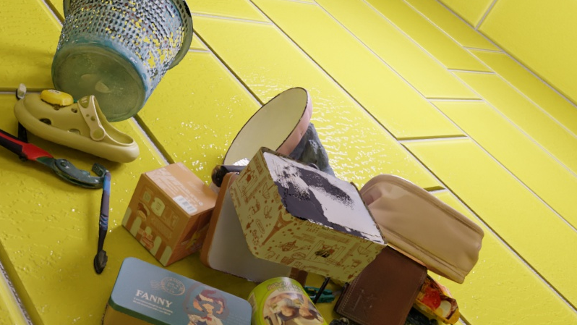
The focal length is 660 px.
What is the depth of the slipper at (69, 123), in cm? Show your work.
Opposite edges: (13, 106), (138, 146)
Real size parallel to the image plane ≈ 19.3 cm
Size in pixels = √((138 − 13)² + (146 − 106)²) = 131 px
Distance from the camera = focal length × real size / size in pixels = 660 × 19.3 / 131 = 97.2 cm
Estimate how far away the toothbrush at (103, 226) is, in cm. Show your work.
Opposite edges: (101, 165), (101, 273)
Real size parallel to the image plane ≈ 14.3 cm
Size in pixels = 273 − 165 = 108 px
Distance from the camera = focal length × real size / size in pixels = 660 × 14.3 / 108 = 87.4 cm
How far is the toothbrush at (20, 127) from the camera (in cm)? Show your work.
Opposite edges: (20, 84), (23, 160)
Real size parallel to the image plane ≈ 11.3 cm
Size in pixels = √((23 − 20)² + (160 − 84)²) = 76 px
Distance from the camera = focal length × real size / size in pixels = 660 × 11.3 / 76 = 98.1 cm
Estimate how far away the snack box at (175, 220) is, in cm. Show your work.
Opposite edges: (135, 186), (203, 240)
Real size parallel to the image plane ≈ 11.7 cm
Size in pixels = √((203 − 135)² + (240 − 186)²) = 87 px
Distance from the camera = focal length × real size / size in pixels = 660 × 11.7 / 87 = 88.8 cm
